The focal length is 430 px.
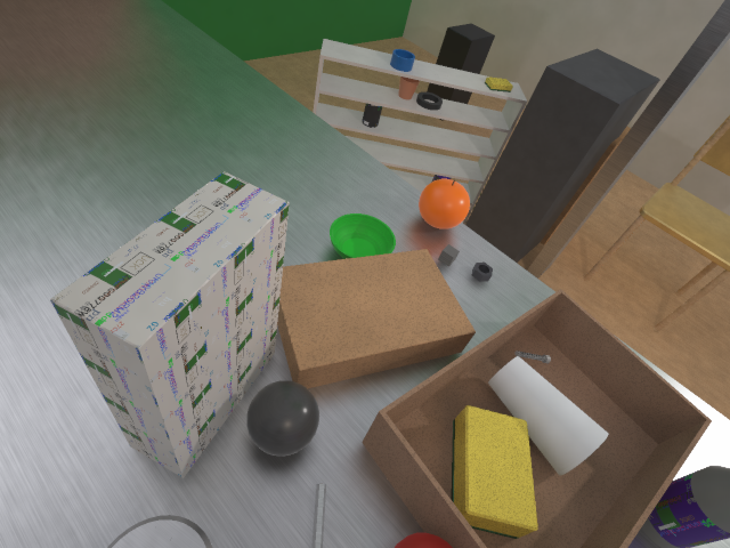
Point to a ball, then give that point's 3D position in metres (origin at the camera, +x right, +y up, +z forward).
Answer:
(283, 418), at (-0.070, -0.124, 0.366)

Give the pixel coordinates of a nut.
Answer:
(481, 272)

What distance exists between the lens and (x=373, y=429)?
399 millimetres

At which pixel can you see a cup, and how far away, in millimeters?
(548, 416), 429 millimeters

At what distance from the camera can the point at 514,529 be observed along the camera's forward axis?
377mm

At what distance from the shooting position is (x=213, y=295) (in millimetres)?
269

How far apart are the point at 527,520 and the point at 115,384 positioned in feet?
1.148

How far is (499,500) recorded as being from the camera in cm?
37.9

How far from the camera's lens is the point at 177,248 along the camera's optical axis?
0.869 ft

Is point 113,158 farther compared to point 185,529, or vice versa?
point 113,158

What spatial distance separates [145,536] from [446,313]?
35.4cm

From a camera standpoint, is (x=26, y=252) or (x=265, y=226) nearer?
(x=265, y=226)

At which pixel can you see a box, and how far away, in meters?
(367, 316), 0.478 meters

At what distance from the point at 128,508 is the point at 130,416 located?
0.103m

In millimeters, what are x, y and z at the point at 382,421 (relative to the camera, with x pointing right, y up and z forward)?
(16, -131, 378)

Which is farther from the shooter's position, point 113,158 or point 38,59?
point 38,59

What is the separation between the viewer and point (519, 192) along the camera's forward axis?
1.829 m

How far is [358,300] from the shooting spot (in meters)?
0.490

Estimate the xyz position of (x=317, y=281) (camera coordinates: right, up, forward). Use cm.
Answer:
(-5.5, -0.9, 49.6)

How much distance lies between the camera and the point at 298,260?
0.575 meters

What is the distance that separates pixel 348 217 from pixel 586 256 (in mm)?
2093
